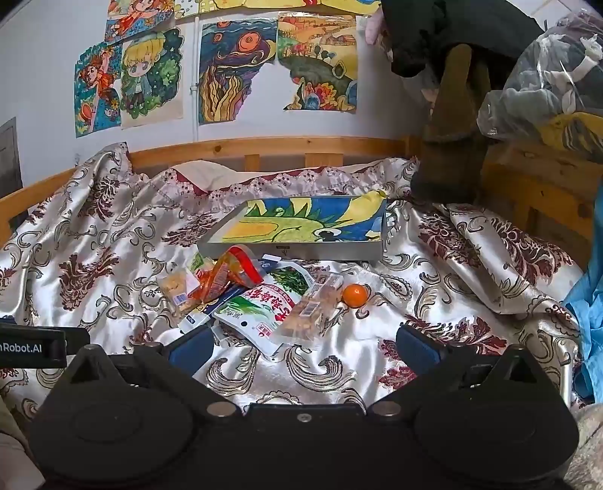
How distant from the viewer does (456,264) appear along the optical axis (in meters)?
0.397

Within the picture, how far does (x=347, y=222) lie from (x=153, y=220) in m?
0.470

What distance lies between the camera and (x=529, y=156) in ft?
1.293

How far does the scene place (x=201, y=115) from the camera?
81.5 cm

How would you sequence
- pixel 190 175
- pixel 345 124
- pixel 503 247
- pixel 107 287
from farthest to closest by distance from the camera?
pixel 345 124, pixel 190 175, pixel 107 287, pixel 503 247

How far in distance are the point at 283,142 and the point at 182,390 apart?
85.8 cm

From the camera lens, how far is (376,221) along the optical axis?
1.821 feet

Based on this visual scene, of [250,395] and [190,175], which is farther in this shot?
[190,175]

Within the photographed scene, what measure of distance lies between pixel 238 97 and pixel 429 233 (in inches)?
28.90

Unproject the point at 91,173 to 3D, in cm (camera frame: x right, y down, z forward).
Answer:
(-56.9, -23.0, 56.8)

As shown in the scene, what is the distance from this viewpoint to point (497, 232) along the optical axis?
36.3 cm

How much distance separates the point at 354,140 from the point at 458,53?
47.1cm

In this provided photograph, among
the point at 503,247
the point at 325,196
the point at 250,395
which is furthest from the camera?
the point at 325,196

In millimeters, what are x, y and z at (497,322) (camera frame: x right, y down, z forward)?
(248, 80, 297)

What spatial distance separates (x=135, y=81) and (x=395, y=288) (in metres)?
1.057

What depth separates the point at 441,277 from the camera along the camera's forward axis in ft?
1.401

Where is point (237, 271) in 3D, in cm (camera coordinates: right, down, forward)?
(-9.0, 1.5, 36.5)

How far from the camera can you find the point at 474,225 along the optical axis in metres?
0.399

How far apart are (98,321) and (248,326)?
0.227 m

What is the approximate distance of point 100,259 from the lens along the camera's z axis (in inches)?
19.17

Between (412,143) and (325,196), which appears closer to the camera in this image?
(325,196)

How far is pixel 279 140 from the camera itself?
2.682ft
